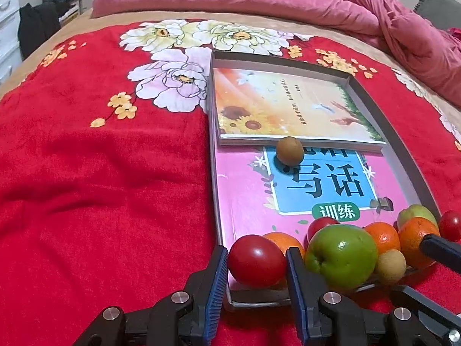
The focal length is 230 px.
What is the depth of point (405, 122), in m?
0.322
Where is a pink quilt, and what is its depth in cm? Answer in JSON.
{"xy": [353, 4], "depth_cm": 54.0}
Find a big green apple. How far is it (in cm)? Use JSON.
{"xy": [342, 252], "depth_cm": 11.8}
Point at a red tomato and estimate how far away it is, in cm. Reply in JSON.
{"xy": [256, 262], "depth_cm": 10.8}
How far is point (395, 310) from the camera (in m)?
0.065
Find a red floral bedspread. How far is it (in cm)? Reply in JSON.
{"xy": [86, 190], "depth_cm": 16.2}
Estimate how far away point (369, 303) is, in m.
0.164
